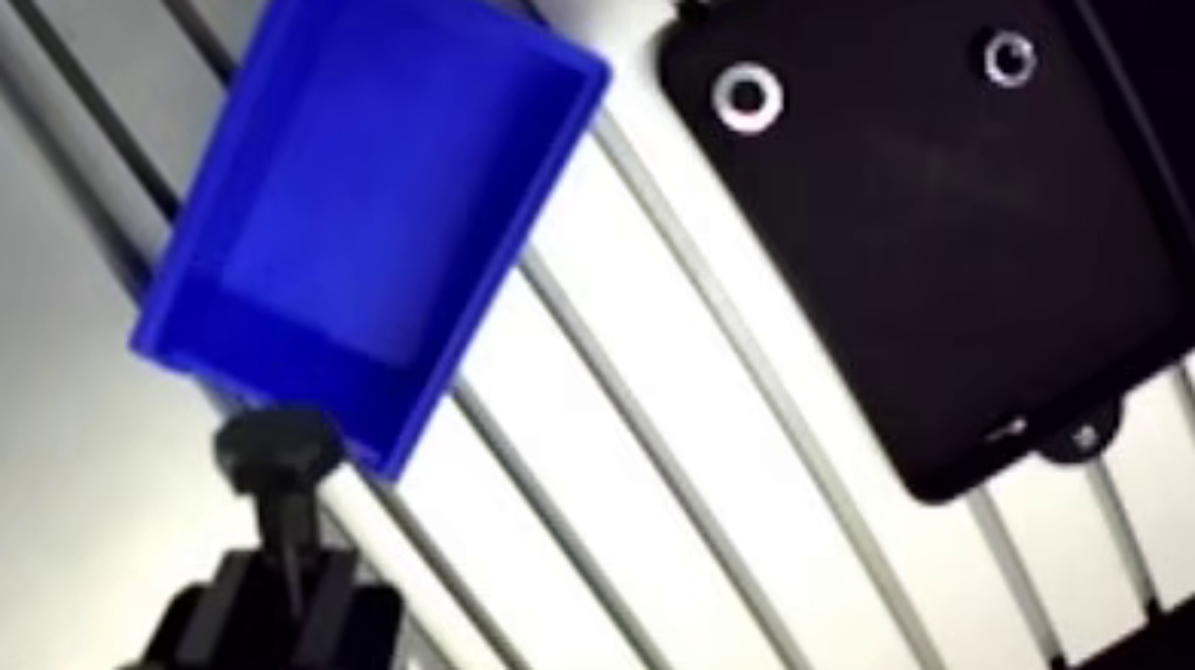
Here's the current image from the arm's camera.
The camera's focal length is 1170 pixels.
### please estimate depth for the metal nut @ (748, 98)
about 38.7 cm

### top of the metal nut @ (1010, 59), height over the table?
about 1.7 cm

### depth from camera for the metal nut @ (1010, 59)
about 36.8 cm

